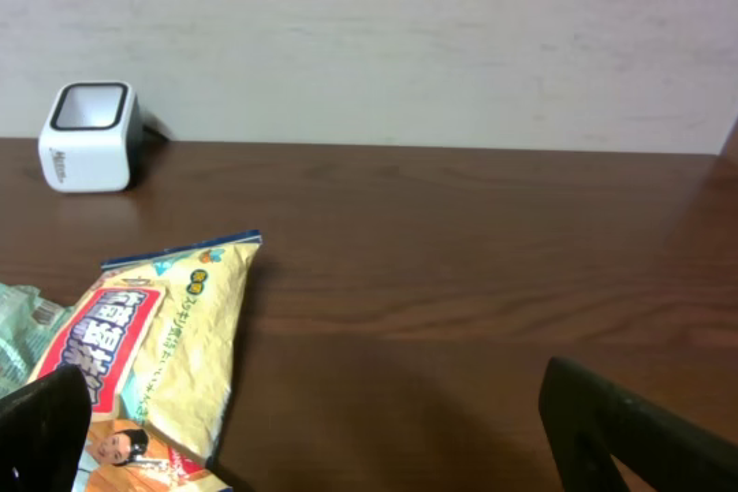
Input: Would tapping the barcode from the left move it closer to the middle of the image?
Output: yes
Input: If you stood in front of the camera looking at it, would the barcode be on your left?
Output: no
